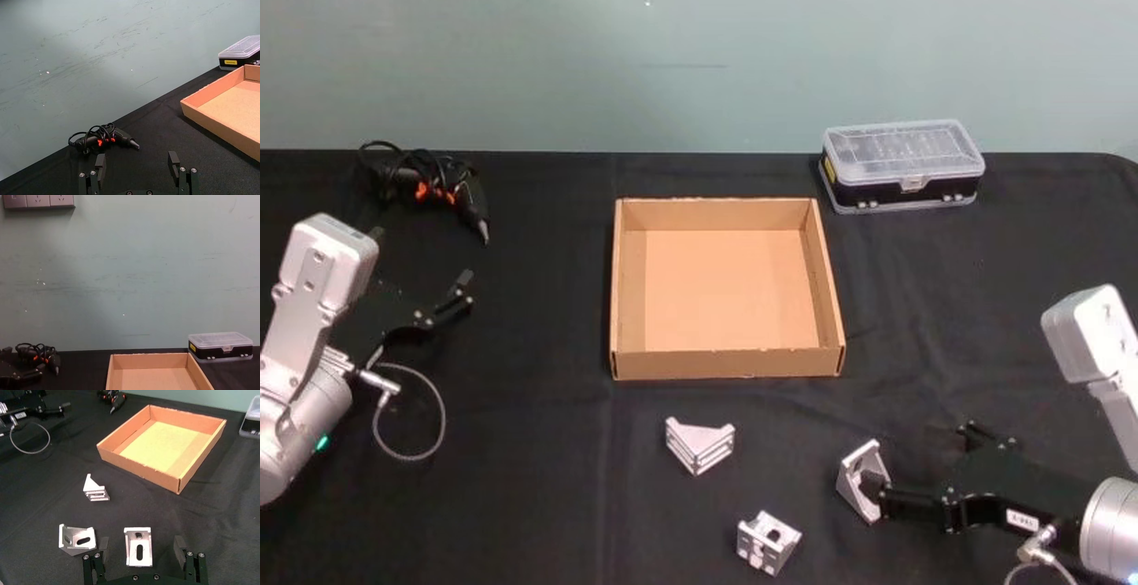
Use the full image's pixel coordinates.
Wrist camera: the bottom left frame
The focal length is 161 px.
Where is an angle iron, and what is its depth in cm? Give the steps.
Pixel: (139, 551)
Edge pixels: (137, 527), (139, 566)
Size in the image = sqrt((139 - 137)**2 + (566 - 527)**2) = 39 px
True size ~ 5.4 cm
Distance = focal length * true size / size in the image = 161 * 5.4 / 39 = 22.3 cm
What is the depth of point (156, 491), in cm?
29.5
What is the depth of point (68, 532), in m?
0.240
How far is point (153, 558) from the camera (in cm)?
22.3
